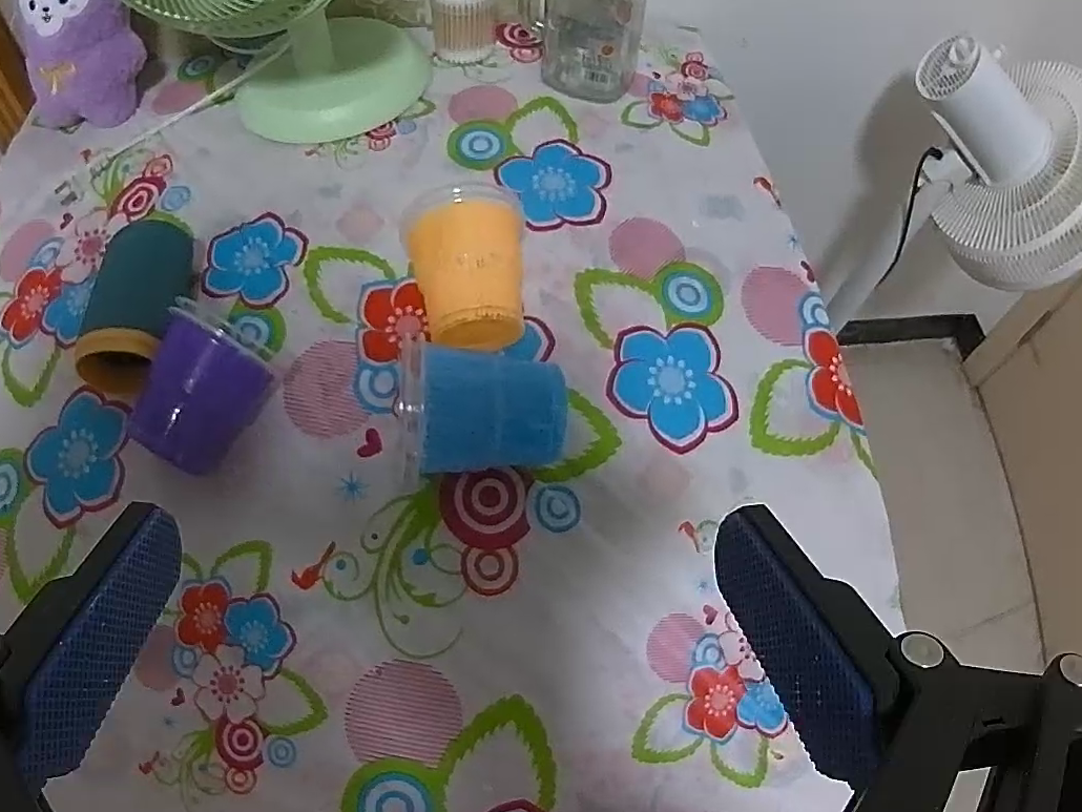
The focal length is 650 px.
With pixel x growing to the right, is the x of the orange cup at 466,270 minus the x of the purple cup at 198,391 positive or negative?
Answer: positive
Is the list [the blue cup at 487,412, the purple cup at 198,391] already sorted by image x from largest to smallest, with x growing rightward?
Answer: yes
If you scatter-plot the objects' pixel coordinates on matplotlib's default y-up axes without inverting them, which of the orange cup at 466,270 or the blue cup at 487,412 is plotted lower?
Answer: the orange cup
